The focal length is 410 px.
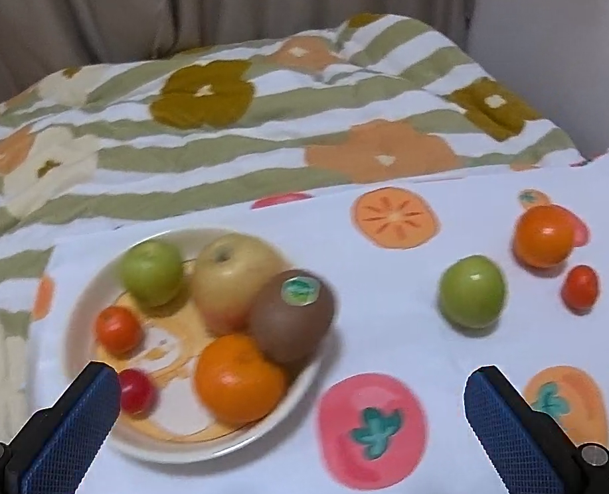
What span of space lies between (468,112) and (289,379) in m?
0.819

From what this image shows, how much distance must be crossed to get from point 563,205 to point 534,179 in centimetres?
5.1

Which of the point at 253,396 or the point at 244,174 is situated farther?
the point at 244,174

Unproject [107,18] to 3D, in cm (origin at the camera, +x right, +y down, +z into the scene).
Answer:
(-57.5, -67.7, 96.5)

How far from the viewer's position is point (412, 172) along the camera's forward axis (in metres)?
0.707

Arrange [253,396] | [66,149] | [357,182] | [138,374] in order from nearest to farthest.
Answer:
[253,396] → [138,374] → [357,182] → [66,149]

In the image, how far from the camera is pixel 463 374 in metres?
0.276

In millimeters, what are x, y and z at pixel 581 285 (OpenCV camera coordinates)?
(237, 32, 291)

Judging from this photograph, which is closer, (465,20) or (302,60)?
(302,60)

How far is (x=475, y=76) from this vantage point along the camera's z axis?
3.059 feet

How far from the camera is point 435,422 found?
253 mm

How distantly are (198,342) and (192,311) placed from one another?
30 mm

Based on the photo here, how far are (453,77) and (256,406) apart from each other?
993mm

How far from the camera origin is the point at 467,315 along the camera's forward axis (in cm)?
28.0

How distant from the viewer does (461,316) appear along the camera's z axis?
0.284 metres

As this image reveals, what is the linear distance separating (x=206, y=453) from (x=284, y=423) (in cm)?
6.3

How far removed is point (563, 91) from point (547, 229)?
921 mm

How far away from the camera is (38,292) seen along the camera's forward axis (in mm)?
330

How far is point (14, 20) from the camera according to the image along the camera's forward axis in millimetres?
891

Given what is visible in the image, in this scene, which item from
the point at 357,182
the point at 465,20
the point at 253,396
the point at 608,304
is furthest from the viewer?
the point at 465,20

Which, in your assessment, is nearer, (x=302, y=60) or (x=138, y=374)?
(x=138, y=374)

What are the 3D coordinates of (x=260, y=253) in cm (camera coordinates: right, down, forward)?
(-3.0, 0.4, 27.7)

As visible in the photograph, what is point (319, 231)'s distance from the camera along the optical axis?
37.9 centimetres
